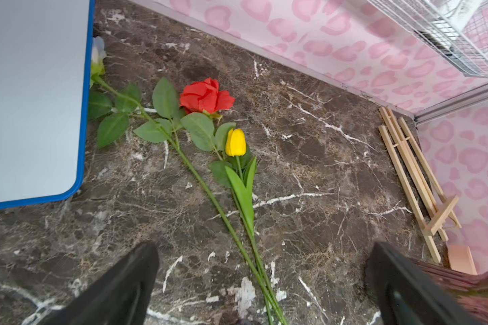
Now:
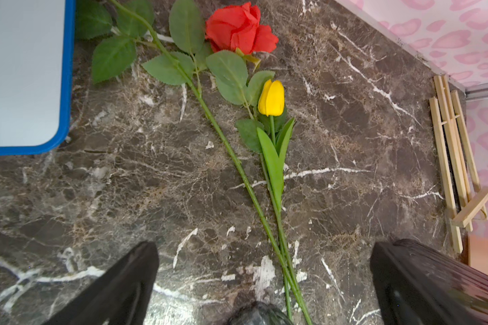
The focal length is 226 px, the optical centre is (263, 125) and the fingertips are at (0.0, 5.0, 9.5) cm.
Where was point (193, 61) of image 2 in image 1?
[171, 123]
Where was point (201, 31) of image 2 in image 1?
[176, 102]
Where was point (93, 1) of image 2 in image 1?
[98, 93]
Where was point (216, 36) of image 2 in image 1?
[188, 104]
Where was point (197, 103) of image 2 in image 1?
[176, 154]
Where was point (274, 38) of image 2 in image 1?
[231, 99]
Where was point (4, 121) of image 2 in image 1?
[34, 178]
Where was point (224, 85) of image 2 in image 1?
[197, 138]
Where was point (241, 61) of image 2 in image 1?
[207, 118]
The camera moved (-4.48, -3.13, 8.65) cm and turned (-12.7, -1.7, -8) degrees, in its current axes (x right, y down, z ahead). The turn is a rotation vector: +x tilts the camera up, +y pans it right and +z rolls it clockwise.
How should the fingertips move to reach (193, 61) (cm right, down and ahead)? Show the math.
In image 1: (171, 123)
Lens distortion: small
Corrected for the turn = (171, 123) rotated by (12.7, 1.7, 8) degrees = (181, 60)
Parallax in x = 181 − 193 = -12 px
Pixels from centre = 181 − 263 = -82 px
Depth = (focal length × move right − pixels from centre × move ahead) ÷ parallax = (226 × (-4.48) − (-82) × 8.65) ÷ (-12) = (-1012.48 − (-709.3)) ÷ (-12) = -303.18 ÷ (-12) = 25.3 cm
Right of the camera ≈ -7.9 cm
Down from the camera ≈ -6.7 cm
From the fingertips = (right, down, depth) − fingertips = (-7.9, -6.7, 25.3) − (0.0, 5.0, 9.5) = (-7.9, -11.7, 15.8) cm
Would the fingertips close on that exact spot? no
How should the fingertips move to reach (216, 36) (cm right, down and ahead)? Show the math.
In image 1: (188, 104)
Lens distortion: small
Corrected for the turn = (188, 104) rotated by (12.7, 1.7, 8) degrees = (199, 42)
Parallax in x = 199 − 216 = -17 px
Pixels from centre = 199 − 263 = -64 px
Depth = (focal length × move right − pixels from centre × move ahead) ÷ parallax = (226 × (-4.48) − (-64) × 8.65) ÷ (-17) = (-1012.48 − (-553.6)) ÷ (-17) = -458.88 ÷ (-17) = 27.0 cm
Right of the camera ≈ -5.5 cm
Down from the camera ≈ -9.9 cm
From the fingertips = (right, down, depth) − fingertips = (-5.5, -9.9, 27.0) − (0.0, 5.0, 9.5) = (-5.5, -14.9, 17.5) cm
Would the fingertips close on that exact spot? no
